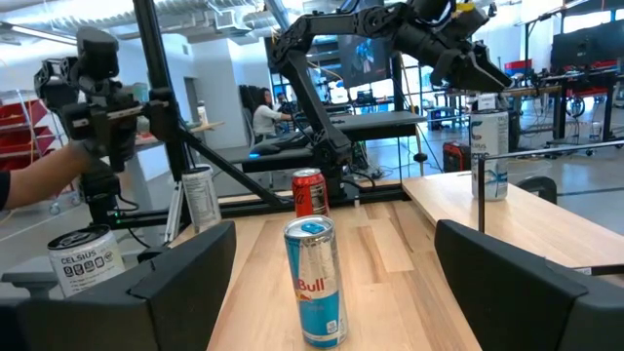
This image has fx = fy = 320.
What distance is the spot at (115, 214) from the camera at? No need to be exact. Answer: 84 cm.
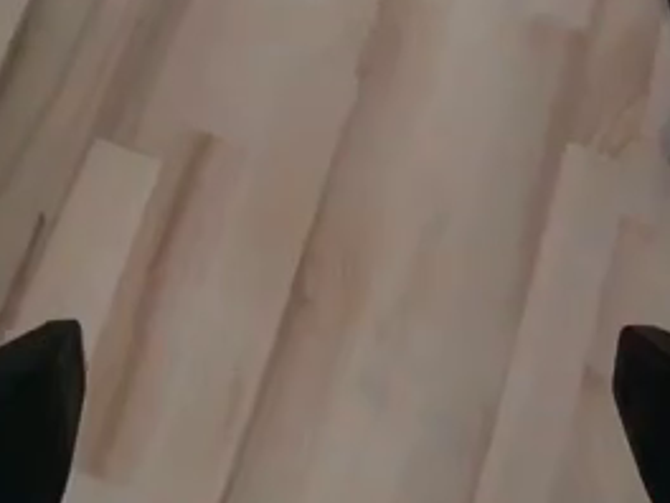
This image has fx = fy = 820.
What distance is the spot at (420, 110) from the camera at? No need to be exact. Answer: 51 cm.
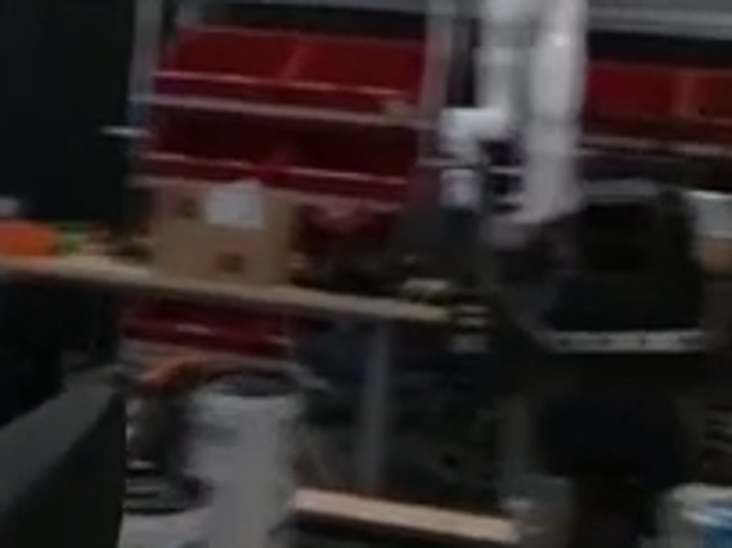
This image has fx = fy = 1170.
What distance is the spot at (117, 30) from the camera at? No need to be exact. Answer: 476 cm.
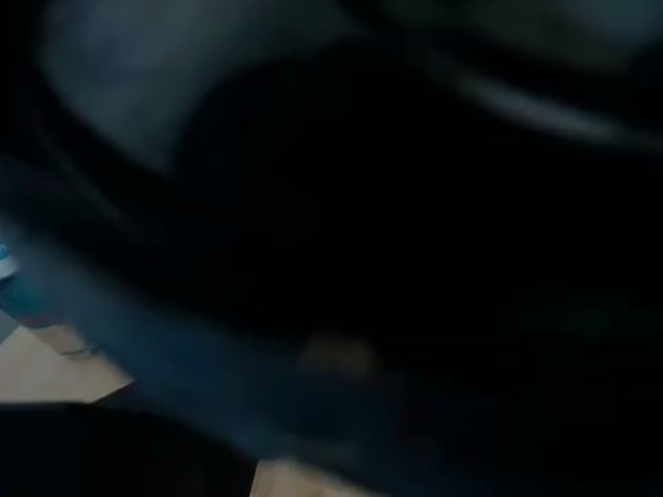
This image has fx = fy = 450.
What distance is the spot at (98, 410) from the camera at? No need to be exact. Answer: 4 cm.
